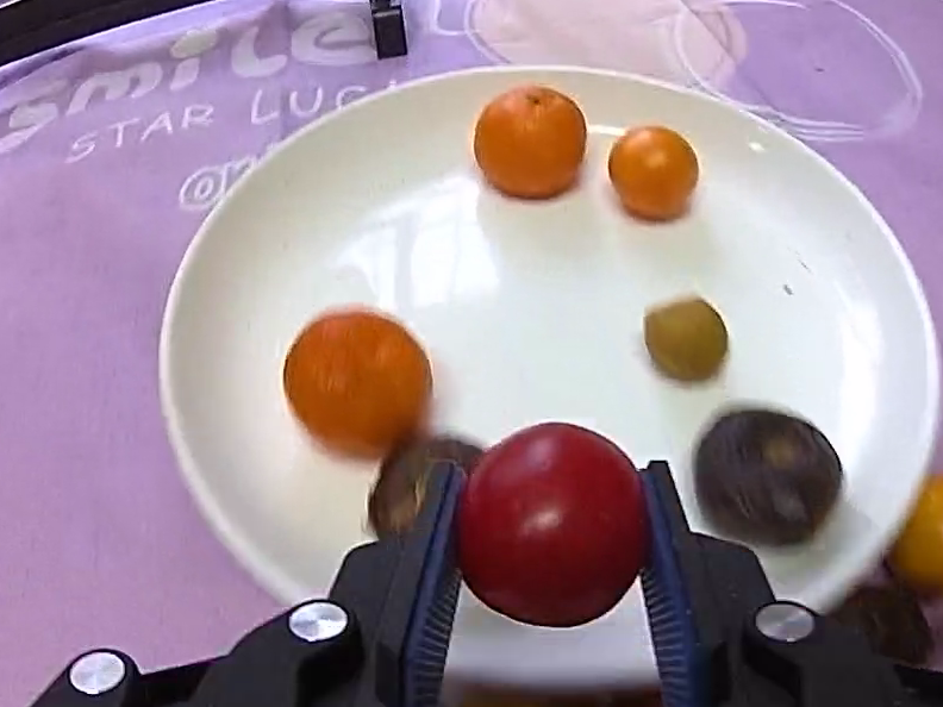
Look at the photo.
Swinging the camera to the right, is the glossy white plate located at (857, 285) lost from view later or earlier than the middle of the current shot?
Later
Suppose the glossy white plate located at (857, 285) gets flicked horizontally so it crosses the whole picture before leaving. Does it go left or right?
Left
